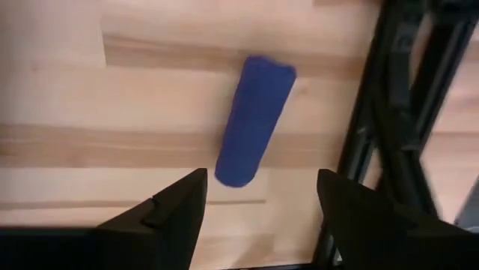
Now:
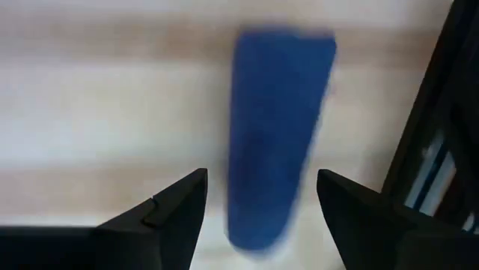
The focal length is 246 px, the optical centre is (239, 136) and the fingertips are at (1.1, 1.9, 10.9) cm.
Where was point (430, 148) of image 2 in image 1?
[363, 129]
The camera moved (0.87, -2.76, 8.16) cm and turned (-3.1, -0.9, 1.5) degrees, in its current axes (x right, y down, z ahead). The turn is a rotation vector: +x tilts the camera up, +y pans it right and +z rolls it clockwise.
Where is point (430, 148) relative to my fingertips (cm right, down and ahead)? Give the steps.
Match in image 1: (363, 129)
Lens distortion: small
Corrected for the turn = (363, 129) rotated by (3.1, 0.9, -1.5) degrees = (368, 112)
Parallax in x = 368 - 430 = -62 px
Pixels from centre = 368 - 239 = 129 px
Depth = (focal length * move right - pixels from centre * move ahead) / parallax = (246 * 0.87 - 129 * 8.16) / (-62) = (214.02 - 1052.64) / (-62) = -838.62 / (-62) = 13.5 cm
Right of the camera = (x - centre x) * depth / focal length = (430 - 239) * 13.5 / 246 = 10.5 cm
Down from the camera = (y - centre y) * depth / focal length = (148 - 136) * 13.5 / 246 = 0.7 cm
From the fingertips = (right, down, depth) - fingertips = (10.5, 0.7, 13.5) - (1.1, 1.9, 10.9) = (9.4, -1.2, 2.6) cm
Is that point where the fingertips would close? no
